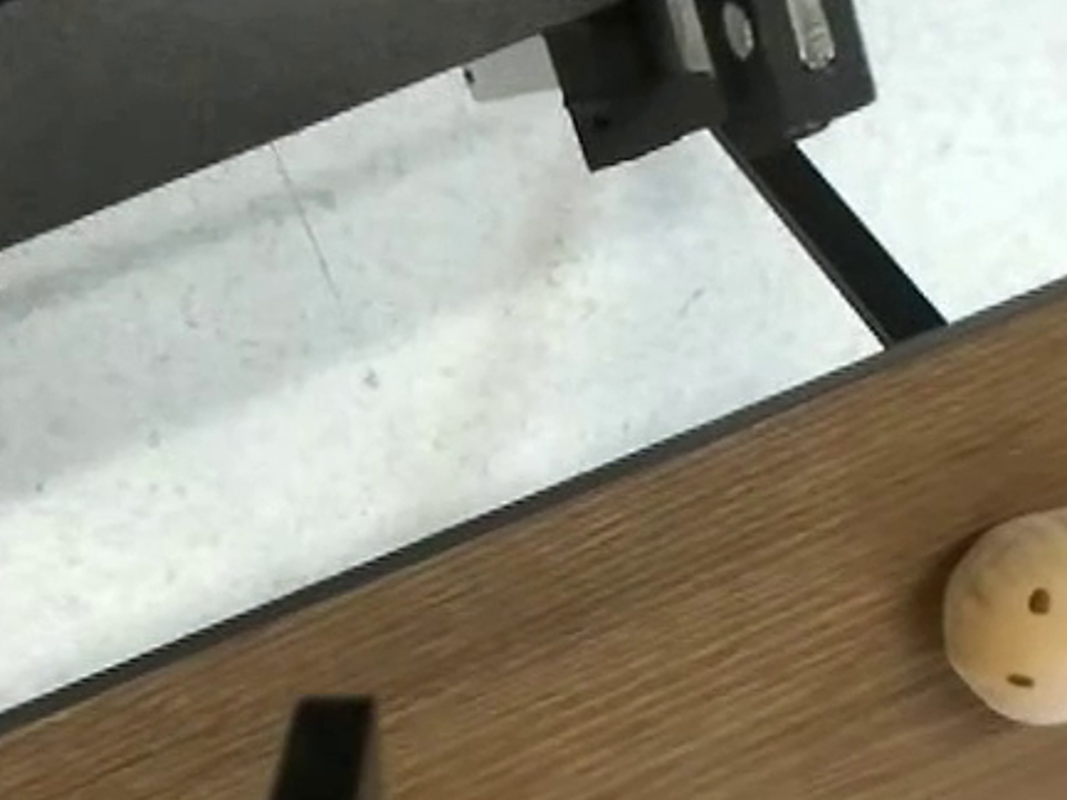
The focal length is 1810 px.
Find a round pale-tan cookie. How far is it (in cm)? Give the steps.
Location: (1053, 583)
Edges: (1050, 512), (1050, 724)
Size in pixels = 724 - 512 = 212 px
Physical size ~ 4.9 cm
Distance from the camera = focal length * physical size / size in pixels = 1810 * 4.9 / 212 = 41.8 cm
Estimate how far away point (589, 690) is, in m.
0.418
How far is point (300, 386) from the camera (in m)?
1.160
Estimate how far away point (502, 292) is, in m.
1.179
